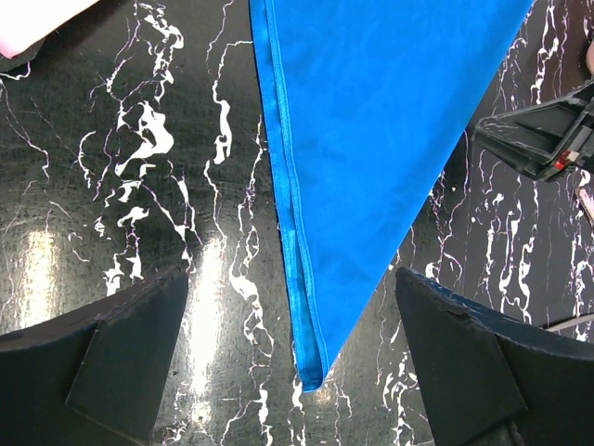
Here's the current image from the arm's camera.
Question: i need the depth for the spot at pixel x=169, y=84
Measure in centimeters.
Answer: 27.8

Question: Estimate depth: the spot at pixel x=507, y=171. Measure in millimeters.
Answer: 460

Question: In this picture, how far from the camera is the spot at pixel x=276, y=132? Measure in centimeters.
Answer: 31.6

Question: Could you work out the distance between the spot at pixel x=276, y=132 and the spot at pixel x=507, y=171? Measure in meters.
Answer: 0.321

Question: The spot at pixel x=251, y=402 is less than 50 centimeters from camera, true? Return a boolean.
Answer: true

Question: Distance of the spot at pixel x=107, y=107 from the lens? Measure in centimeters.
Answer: 25.9

